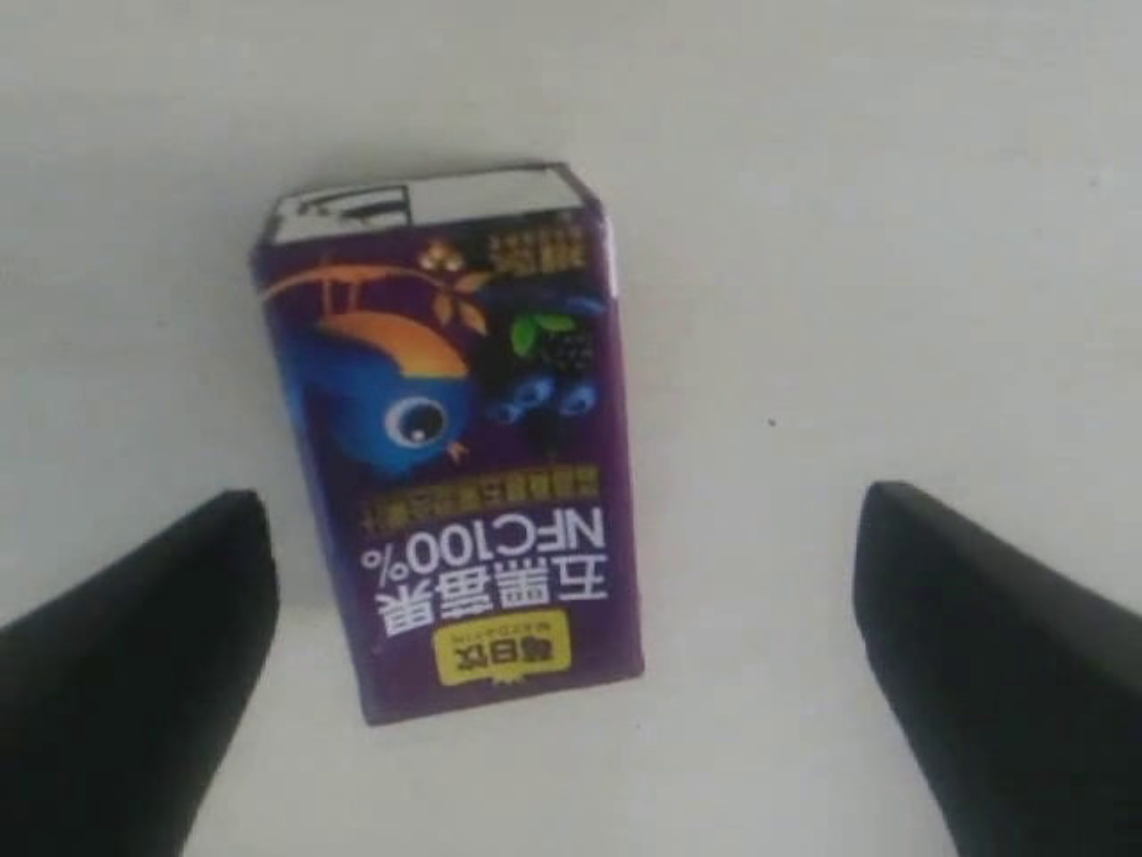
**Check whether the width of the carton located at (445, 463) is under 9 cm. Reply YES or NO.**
YES

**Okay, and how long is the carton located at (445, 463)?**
8.6 cm

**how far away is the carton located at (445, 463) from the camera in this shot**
12.7 cm

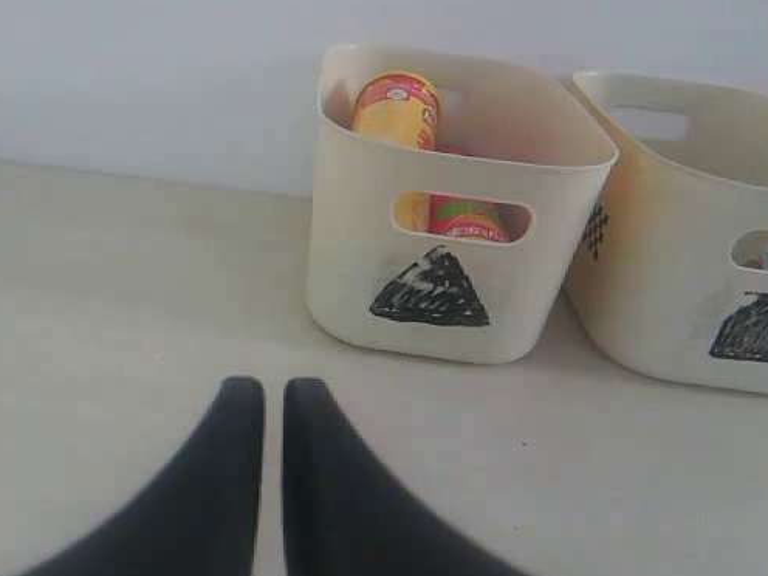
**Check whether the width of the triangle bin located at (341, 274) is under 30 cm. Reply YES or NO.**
YES

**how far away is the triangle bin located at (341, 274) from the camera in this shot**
45.6 cm

